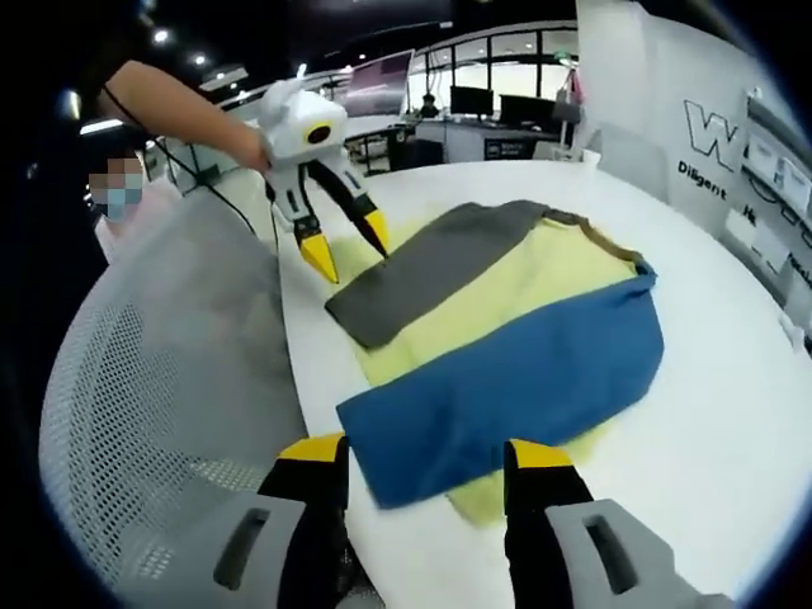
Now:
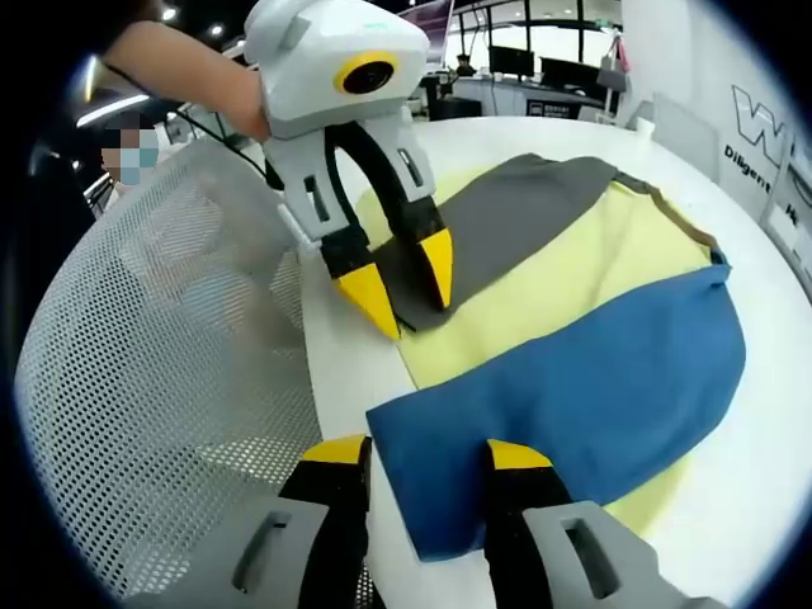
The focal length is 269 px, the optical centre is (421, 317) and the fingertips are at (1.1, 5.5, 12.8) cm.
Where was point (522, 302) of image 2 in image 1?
[452, 321]
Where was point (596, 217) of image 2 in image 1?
[524, 250]
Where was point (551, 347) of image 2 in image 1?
[472, 352]
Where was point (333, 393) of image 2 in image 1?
[311, 394]
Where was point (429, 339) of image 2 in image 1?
[379, 353]
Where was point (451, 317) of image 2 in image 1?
[395, 337]
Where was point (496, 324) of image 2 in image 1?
[431, 338]
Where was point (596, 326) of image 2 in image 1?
[512, 335]
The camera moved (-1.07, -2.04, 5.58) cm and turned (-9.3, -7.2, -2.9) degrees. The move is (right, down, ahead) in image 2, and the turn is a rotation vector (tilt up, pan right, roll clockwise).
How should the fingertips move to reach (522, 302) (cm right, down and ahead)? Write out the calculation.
Same point in image 1: (452, 321)
Lens distortion: too large to triangulate
Depth ≈ 16.8 cm
Right of the camera ≈ 6.6 cm
Down from the camera ≈ -1.0 cm
From the fingertips = (right, down, depth) - fingertips = (6.6, -1.0, 16.8) - (1.1, 5.5, 12.8) = (5.5, -6.5, 4.0) cm
If I closed now, would that point be between the fingertips? no
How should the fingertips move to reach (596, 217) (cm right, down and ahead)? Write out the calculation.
Same point in image 1: (524, 250)
Lens distortion: too large to triangulate
Depth ≈ 22.2 cm
Right of the camera ≈ 18.3 cm
Down from the camera ≈ -10.4 cm
From the fingertips = (right, down, depth) - fingertips = (18.3, -10.4, 22.2) - (1.1, 5.5, 12.8) = (17.2, -15.9, 9.4) cm
If I closed now, would that point be between the fingertips? no
